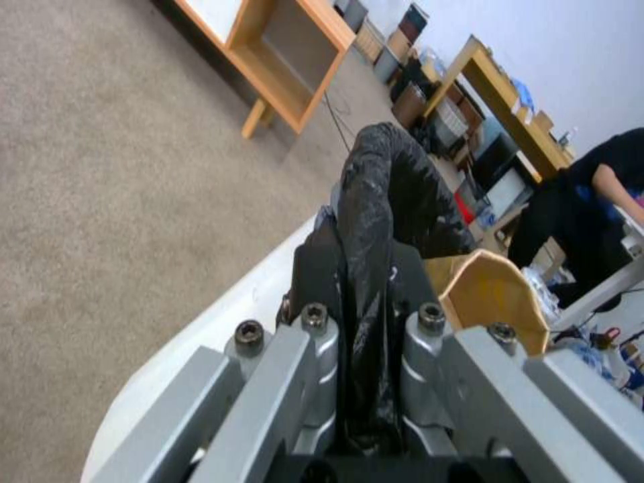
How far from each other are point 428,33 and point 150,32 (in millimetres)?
3403

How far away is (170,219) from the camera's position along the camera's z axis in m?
0.75

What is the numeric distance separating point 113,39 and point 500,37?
3793mm

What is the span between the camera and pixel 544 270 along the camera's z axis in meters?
2.13

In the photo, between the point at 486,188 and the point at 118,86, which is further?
the point at 486,188

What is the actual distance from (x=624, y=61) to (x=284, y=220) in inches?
157.73

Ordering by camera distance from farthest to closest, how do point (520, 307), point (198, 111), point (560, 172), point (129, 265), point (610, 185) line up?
point (560, 172) > point (610, 185) > point (198, 111) > point (129, 265) > point (520, 307)

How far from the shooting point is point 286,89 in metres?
1.16

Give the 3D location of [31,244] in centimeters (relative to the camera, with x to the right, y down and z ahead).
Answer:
(-48.9, 0.4, 53.9)

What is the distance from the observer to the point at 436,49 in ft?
12.18

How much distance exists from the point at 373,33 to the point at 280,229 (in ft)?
10.00

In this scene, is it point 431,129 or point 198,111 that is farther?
point 431,129

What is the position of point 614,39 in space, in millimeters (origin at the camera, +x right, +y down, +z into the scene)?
(2867, -1492, 3198)

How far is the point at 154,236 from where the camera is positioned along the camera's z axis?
0.70 meters

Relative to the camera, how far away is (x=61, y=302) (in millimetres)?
526

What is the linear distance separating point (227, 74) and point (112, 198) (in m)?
0.74

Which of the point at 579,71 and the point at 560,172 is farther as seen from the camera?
the point at 579,71

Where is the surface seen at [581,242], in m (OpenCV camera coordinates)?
(1.590, 0.007, 1.985)

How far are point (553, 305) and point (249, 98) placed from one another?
5.545ft

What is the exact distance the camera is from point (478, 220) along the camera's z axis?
9.659 feet

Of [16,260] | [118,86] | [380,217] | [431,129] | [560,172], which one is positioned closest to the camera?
[380,217]

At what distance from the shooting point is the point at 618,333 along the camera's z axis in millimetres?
2887

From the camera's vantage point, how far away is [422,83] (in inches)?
120.69
